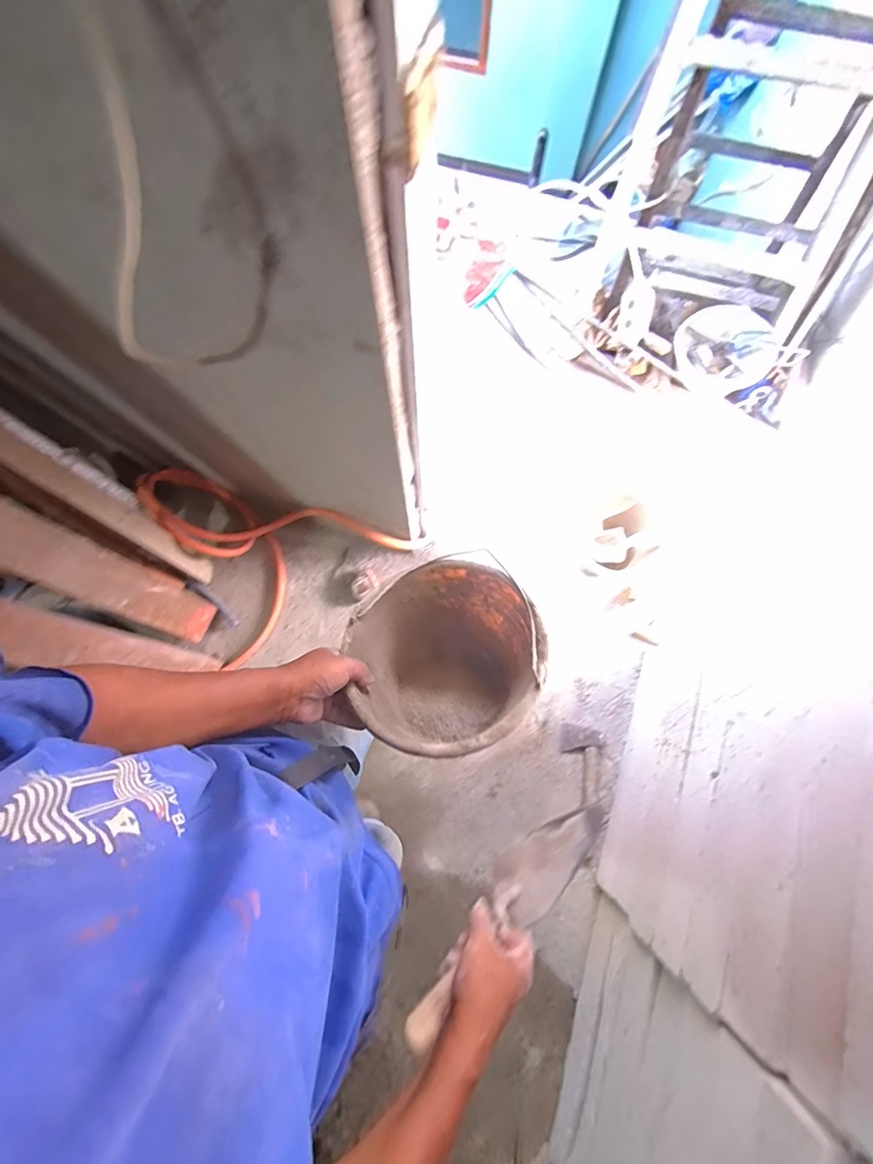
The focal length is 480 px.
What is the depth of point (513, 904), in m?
0.530
